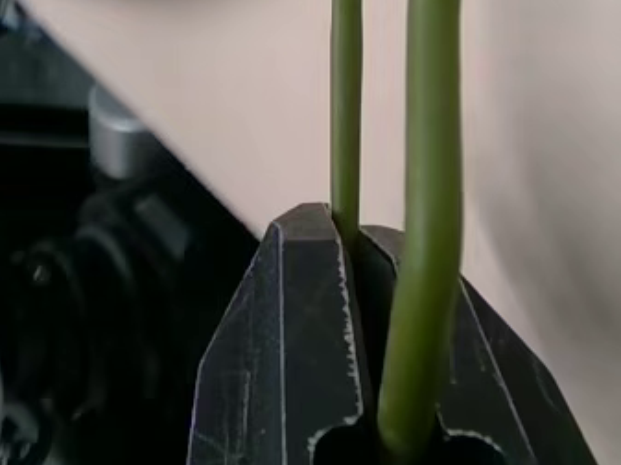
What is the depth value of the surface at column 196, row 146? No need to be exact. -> 8 inches.
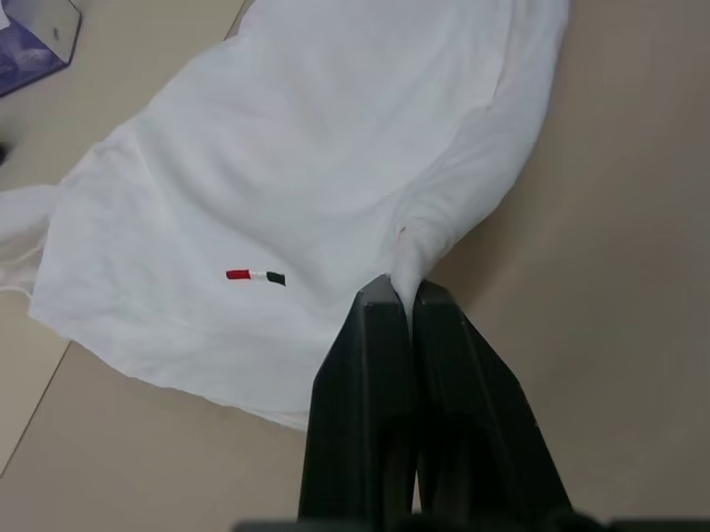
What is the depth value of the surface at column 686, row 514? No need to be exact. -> 5 inches.
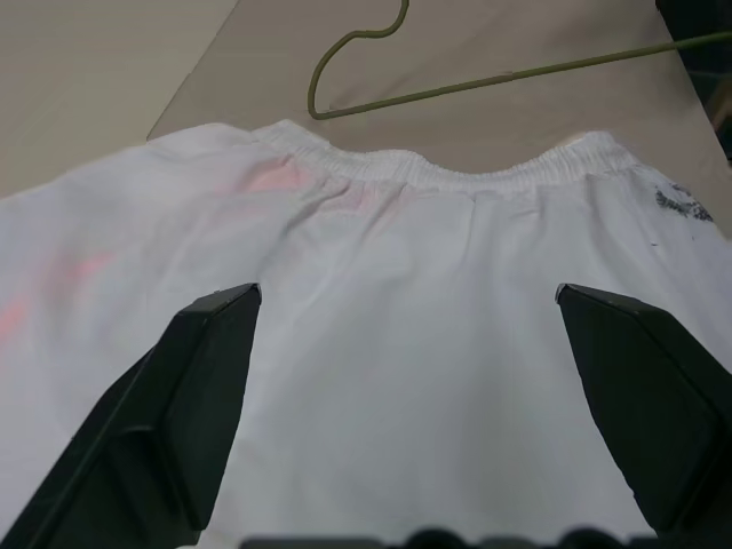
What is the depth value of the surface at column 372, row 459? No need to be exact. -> 7 inches.
